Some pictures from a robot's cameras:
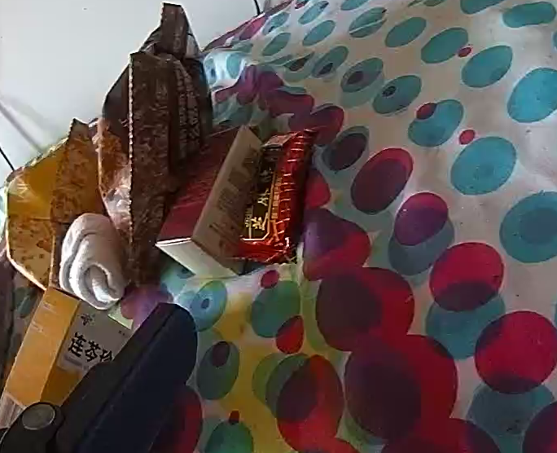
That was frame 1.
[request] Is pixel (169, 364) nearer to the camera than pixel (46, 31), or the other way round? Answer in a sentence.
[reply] Pixel (169, 364) is in front.
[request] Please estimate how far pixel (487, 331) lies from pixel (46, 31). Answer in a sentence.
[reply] I get 50.0cm.
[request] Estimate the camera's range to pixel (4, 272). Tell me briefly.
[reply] 39.5cm, roughly.
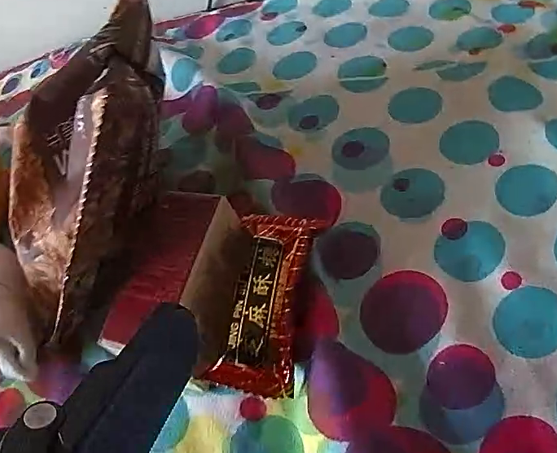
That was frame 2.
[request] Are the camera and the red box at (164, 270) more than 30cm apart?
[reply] No.
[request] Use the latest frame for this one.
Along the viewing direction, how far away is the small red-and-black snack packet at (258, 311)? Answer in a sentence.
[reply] The small red-and-black snack packet at (258, 311) sits about 15.4cm away.
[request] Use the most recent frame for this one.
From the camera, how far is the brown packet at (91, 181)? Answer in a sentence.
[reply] I'd estimate 14.9cm.
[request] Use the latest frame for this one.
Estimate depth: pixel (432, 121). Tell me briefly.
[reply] Looks like 20.1cm.
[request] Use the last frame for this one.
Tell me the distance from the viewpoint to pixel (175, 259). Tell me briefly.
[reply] 16.3cm from the camera.
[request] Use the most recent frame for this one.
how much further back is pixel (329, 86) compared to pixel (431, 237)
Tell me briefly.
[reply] Something like 6.7cm.
